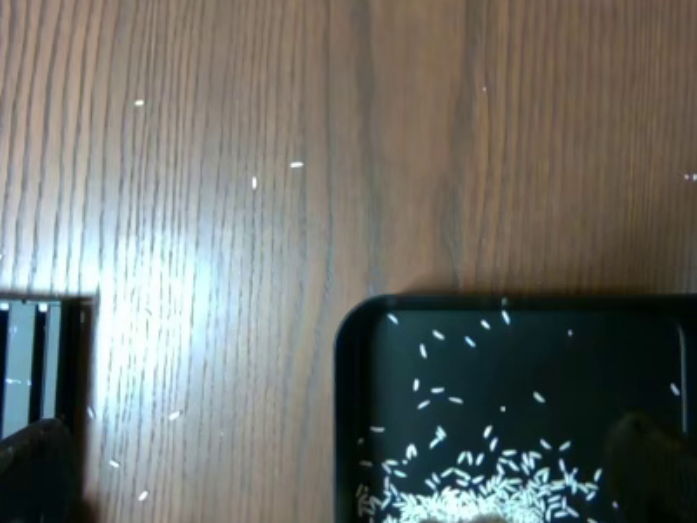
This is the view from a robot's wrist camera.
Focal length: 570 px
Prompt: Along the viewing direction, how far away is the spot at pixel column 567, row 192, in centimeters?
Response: About 29.3 cm from the camera.

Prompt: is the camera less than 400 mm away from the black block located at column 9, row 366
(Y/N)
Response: Y

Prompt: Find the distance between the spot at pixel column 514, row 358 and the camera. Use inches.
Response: I'd estimate 11.4 in.

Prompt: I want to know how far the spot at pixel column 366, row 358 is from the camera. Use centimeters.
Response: 29.1 cm, roughly.

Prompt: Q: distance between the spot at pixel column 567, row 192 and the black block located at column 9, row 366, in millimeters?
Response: About 297 mm apart.

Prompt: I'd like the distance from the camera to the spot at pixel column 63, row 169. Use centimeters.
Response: It's 30.0 cm away.

